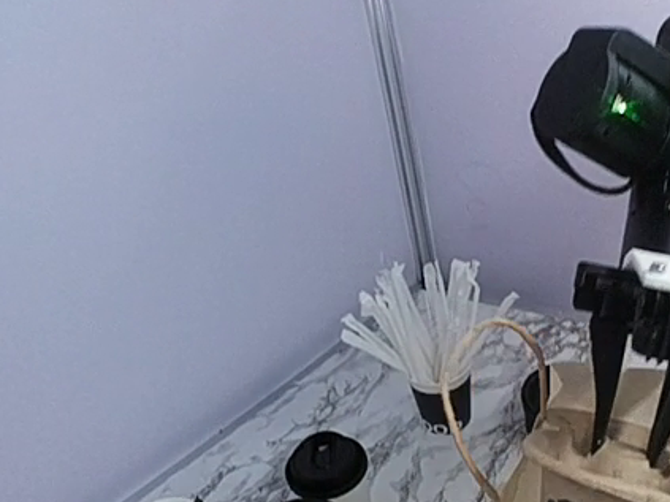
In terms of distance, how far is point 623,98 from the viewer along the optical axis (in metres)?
0.228

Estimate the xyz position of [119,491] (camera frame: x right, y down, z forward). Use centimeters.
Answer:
(-32.4, 35.3, 69.6)

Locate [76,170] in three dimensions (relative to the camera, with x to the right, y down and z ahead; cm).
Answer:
(-32.7, -10.2, 62.0)

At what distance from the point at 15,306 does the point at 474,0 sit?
0.819m

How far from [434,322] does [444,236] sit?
414mm

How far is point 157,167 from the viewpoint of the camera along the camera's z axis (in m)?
0.700

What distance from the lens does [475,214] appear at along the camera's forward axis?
992 mm

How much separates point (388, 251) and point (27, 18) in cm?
75.7

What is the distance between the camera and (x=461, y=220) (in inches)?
40.21

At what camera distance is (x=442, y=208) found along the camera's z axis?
104.3 centimetres

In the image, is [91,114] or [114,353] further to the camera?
[114,353]

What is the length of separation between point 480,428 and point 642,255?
0.512 m

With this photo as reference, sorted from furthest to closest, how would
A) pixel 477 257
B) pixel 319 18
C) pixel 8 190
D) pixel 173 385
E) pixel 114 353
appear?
pixel 477 257
pixel 319 18
pixel 173 385
pixel 114 353
pixel 8 190

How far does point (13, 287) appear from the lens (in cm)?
57.8

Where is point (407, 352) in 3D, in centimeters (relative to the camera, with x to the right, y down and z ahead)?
(8.9, 12.5, 64.6)

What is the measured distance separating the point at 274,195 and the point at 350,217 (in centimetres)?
17.8

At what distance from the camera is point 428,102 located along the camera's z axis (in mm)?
962

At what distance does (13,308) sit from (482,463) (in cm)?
61.4

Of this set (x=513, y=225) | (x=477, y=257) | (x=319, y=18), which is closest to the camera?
(x=319, y=18)

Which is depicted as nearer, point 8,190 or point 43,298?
point 8,190

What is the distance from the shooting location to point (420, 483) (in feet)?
2.008

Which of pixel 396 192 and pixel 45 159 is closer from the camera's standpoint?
pixel 45 159

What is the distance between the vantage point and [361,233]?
989mm
